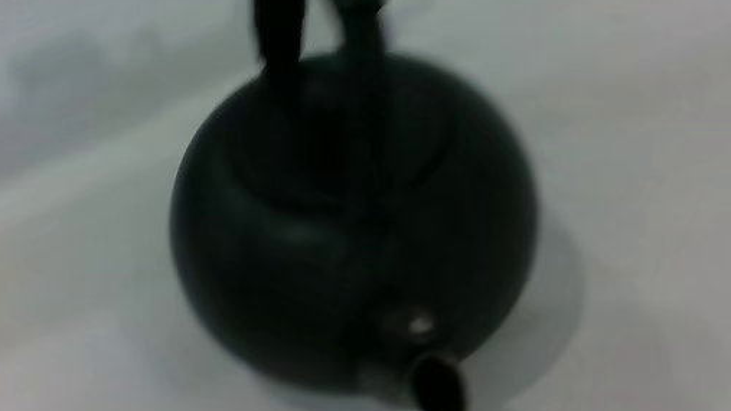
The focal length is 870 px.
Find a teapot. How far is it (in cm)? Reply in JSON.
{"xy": [351, 251], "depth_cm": 25.2}
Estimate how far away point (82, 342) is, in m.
0.337
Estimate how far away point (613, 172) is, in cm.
34.9
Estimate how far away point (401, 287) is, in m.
0.249
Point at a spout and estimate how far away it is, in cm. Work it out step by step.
Location: (428, 384)
Edges: (411, 391), (464, 391)
Apparent span = 464 - 411 = 53 px
True span ≈ 1.5 cm
Distance = focal length · true span / apparent span = 870 · 1.5 / 53 = 24.6 cm
